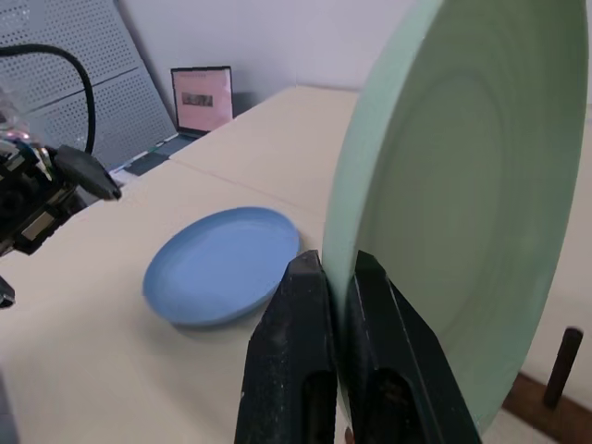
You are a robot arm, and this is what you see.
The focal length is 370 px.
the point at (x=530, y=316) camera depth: 18.1 centimetres
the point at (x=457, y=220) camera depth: 14.7 centimetres
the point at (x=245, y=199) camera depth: 54.6 centimetres
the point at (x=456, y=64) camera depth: 11.5 centimetres
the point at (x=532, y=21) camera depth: 12.6 centimetres
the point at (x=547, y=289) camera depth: 18.4 centimetres
